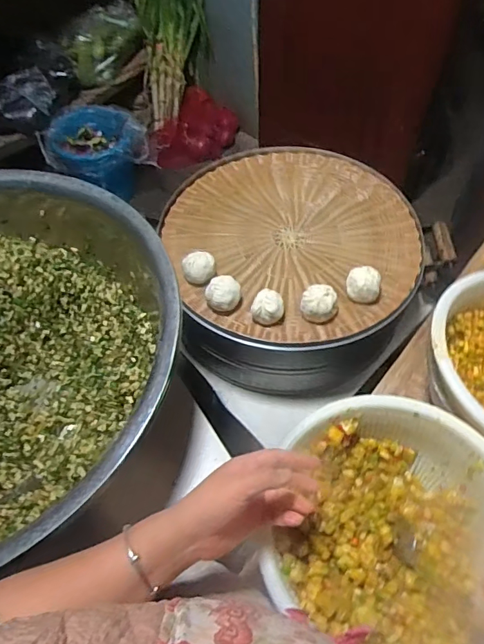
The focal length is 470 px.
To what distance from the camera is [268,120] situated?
2.115m

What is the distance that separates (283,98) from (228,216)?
125.1 cm

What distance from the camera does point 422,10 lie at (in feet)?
5.213

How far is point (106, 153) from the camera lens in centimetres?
180.0

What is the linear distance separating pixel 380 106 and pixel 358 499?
1.702 meters

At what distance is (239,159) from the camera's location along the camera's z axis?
1.110 metres

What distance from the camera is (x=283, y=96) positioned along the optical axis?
2.014 metres

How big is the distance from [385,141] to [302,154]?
96.1cm

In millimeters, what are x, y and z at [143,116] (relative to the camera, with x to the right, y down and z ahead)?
(-489, -1021, 2343)

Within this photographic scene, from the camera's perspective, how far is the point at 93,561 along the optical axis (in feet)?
1.363

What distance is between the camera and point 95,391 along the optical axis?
81.4 cm

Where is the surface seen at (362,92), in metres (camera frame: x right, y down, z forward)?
(0.473, -0.907, 1.866)

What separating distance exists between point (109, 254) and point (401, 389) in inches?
21.64

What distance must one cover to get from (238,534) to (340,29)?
1877mm

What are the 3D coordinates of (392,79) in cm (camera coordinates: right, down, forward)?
(56.7, -91.3, 177.9)

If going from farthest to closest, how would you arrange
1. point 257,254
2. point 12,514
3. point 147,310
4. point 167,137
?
point 167,137, point 257,254, point 147,310, point 12,514

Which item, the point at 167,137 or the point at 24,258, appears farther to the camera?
the point at 167,137

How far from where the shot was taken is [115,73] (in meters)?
2.140

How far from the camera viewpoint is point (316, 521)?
0.557m

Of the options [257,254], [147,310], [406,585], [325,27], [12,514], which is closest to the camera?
[406,585]

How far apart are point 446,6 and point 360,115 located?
0.457 m

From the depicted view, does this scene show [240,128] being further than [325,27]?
Yes

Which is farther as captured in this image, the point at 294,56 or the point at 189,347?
the point at 294,56
